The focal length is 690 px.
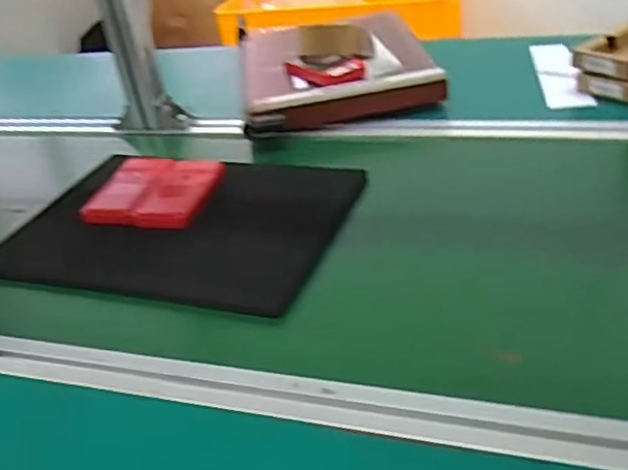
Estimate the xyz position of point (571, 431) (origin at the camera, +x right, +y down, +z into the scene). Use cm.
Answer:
(16.8, 12.8, 44.8)

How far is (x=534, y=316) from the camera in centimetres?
101.2

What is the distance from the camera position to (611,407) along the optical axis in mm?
1012

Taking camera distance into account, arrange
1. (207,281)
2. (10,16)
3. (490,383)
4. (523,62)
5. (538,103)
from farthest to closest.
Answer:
(10,16), (490,383), (523,62), (538,103), (207,281)

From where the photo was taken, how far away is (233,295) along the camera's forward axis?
59.1 cm

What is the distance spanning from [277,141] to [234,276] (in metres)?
0.308

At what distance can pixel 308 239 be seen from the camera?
2.112 feet

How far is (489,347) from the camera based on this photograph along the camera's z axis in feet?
3.382

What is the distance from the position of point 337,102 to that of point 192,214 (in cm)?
25.0

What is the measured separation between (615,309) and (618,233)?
0.117m

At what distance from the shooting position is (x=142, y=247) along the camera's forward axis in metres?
0.662

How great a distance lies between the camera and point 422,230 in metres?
0.988

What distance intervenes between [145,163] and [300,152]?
0.198 meters

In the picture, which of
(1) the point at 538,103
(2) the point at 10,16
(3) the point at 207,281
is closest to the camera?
(3) the point at 207,281

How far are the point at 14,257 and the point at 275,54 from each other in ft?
1.639

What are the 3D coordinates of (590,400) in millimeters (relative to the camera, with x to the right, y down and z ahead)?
(412, 246, 1024)

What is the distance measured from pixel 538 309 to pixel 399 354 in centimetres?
21.4

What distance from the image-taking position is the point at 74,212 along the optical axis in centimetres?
74.1

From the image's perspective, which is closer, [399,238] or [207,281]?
[207,281]

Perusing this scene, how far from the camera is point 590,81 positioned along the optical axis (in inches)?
32.56

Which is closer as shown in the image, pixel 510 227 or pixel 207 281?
pixel 207 281

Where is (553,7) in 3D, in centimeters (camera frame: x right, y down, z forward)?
(66.9, -63.6, 192.3)
